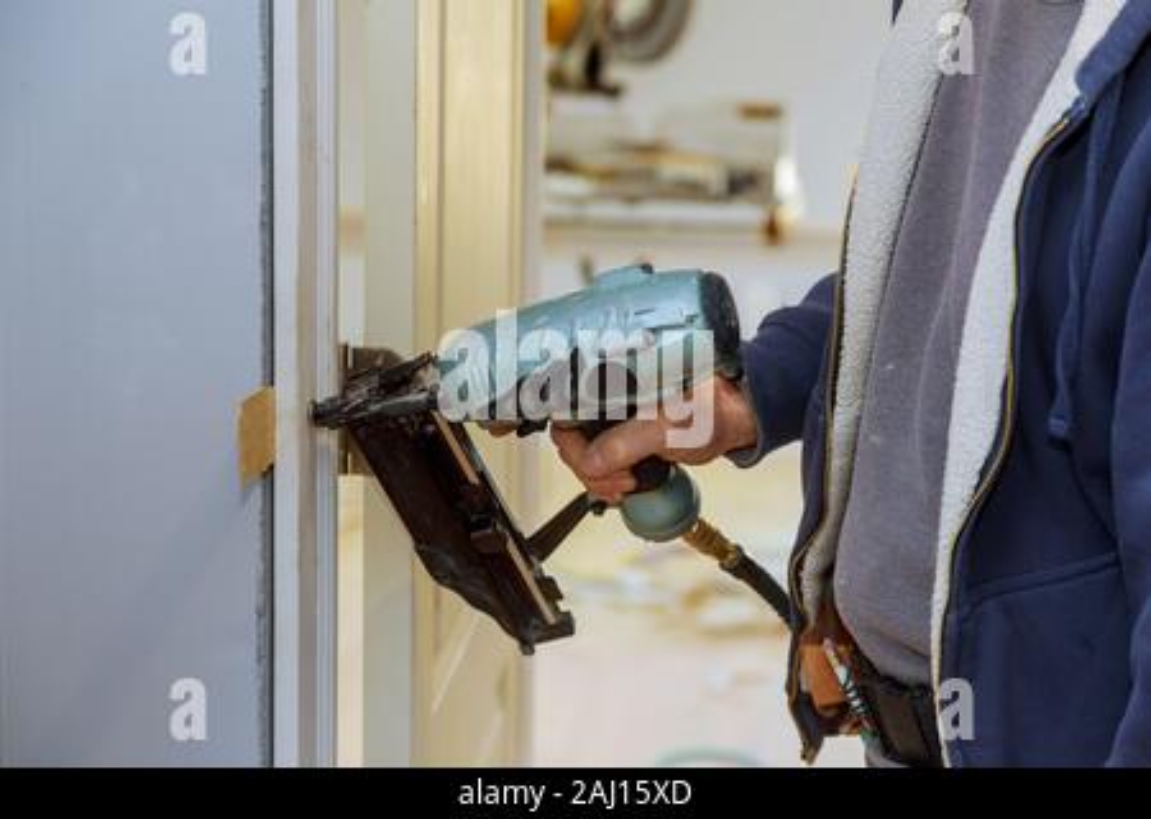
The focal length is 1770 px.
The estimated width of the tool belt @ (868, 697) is 4.8 centimeters.
